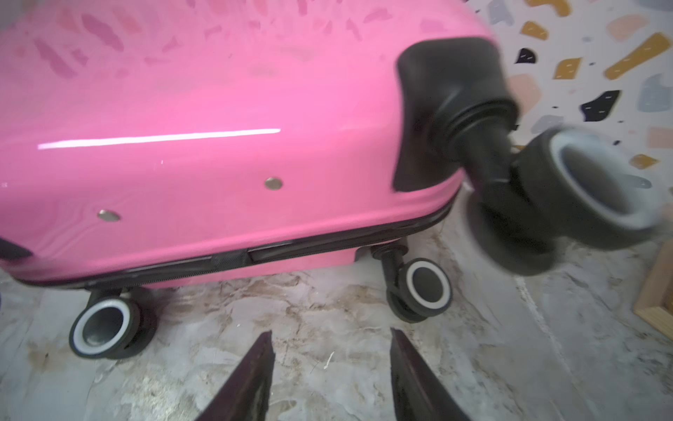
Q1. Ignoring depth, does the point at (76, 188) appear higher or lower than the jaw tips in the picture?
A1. higher

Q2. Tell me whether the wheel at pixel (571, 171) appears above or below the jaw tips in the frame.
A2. above

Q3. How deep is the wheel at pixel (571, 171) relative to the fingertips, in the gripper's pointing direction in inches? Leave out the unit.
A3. 1.1

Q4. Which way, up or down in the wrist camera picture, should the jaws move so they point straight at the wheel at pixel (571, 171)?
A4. up

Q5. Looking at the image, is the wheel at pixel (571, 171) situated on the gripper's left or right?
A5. right

